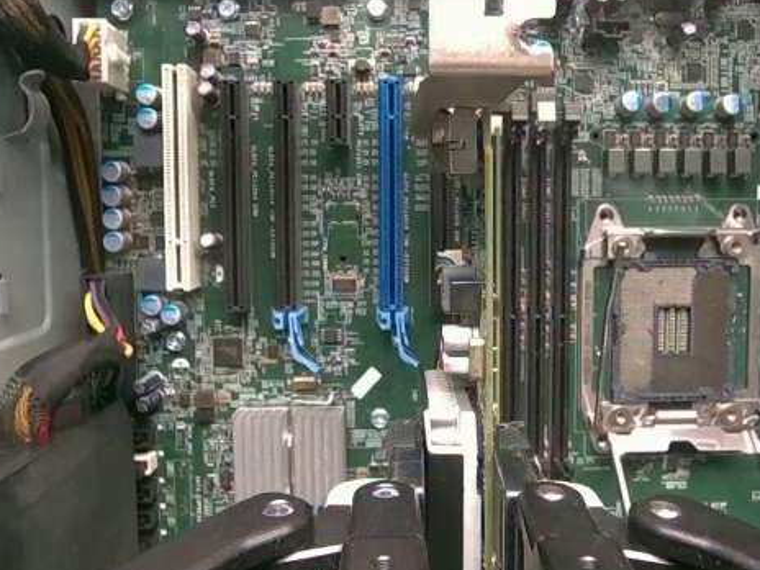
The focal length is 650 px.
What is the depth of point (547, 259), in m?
0.26
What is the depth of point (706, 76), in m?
0.26
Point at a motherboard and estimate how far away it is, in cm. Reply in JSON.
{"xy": [300, 241], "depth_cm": 25.7}
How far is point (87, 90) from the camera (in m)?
0.25
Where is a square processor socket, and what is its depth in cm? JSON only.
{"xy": [672, 310], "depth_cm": 26.5}
